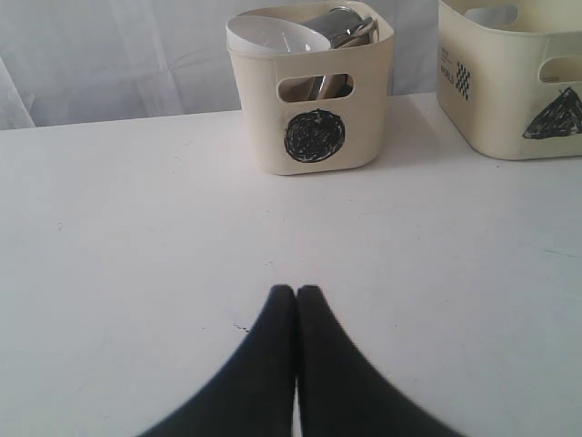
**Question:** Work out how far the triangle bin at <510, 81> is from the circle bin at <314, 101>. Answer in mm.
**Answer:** 220 millimeters

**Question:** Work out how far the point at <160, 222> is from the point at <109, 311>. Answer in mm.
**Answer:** 135 millimeters

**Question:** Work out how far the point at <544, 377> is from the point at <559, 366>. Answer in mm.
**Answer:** 16 millimeters

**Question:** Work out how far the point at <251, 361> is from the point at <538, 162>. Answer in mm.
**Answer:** 565 millimeters

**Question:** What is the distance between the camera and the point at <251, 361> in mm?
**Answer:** 80 millimeters

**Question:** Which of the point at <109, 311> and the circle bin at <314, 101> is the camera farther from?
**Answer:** the circle bin at <314, 101>

